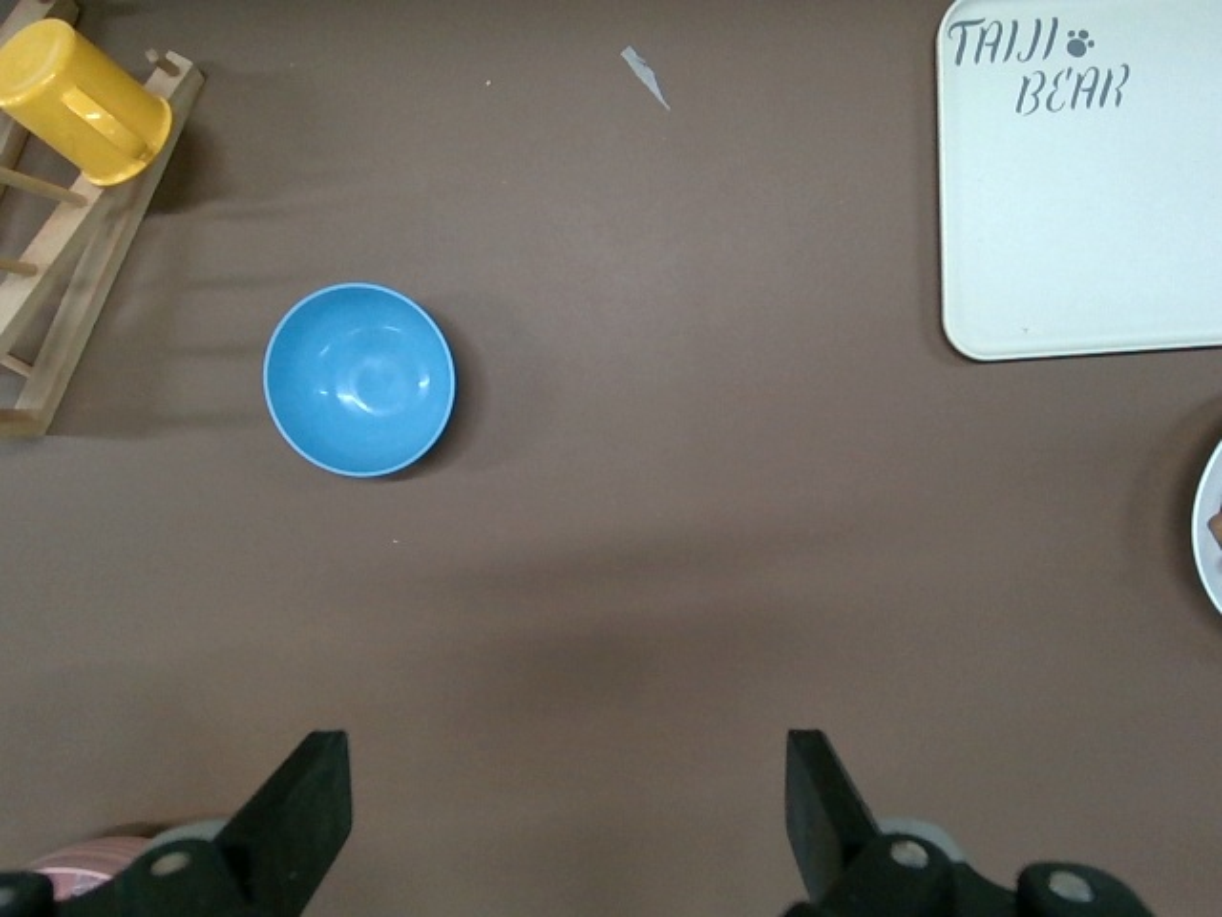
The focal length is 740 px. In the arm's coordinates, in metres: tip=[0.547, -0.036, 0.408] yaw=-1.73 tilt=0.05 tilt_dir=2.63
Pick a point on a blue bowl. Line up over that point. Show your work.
Blue bowl: pixel (359, 379)
Where the gripper would land: (613, 475)
Gap right in the picture: about -0.187 m
Gap up in the picture: about 0.077 m
Picture right, in the arm's axes = (cos(yaw), sin(yaw)) = (cos(-1.73), sin(-1.73)) = (-0.159, -0.987)
Picture up, in the arm's axes = (-sin(yaw), cos(yaw)) = (0.987, -0.159)
Move = gap right * picture right + gap up * picture up = -0.187 * (-0.159, -0.987) + 0.077 * (0.987, -0.159) = (0.106, 0.172) m
Goal = tip + move = (0.547, -0.036) + (0.106, 0.172) = (0.653, 0.136) m
Distance to move = sqrt(0.106^2 + 0.172^2) = 0.202 m
Lined up before moving (within 0.02 m)? 0.202 >= 0.02, so no
